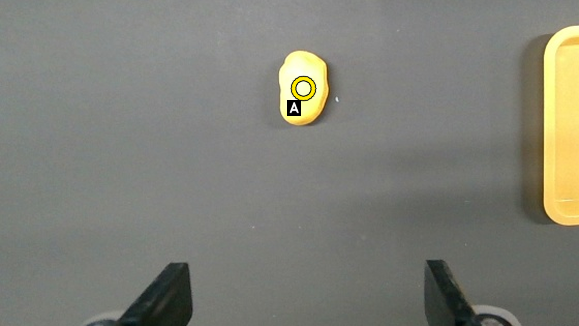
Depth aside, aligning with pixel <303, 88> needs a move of 28mm left and 91mm up.
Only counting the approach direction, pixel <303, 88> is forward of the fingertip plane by 333mm.
